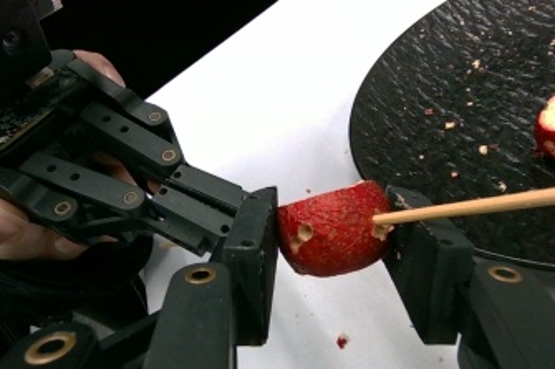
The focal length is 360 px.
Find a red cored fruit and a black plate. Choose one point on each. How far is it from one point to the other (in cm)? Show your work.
Red cored fruit: at (332, 239), depth ~ 8.6 cm
Black plate: at (471, 70), depth ~ 20.4 cm
Difference across the image ~ 12.1 cm
Depth difference = 20.4 - 8.6 = 11.8 cm
Total distance = sqrt(difference across the image**2 + depth difference**2) = sqrt(12.1**2 + 11.8**2) = 16.9 cm
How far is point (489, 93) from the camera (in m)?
0.19
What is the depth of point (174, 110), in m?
0.44
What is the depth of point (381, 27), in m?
0.31
